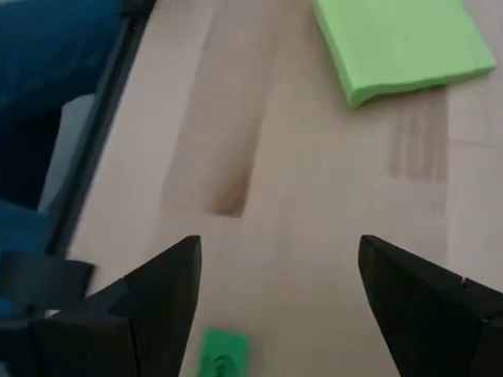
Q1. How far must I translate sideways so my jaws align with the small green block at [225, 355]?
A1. 1.9 cm to the left.

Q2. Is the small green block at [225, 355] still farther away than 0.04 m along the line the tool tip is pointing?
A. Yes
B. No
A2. B

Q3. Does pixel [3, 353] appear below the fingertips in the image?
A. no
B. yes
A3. B

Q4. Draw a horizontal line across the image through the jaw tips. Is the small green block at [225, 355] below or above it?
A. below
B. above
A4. A

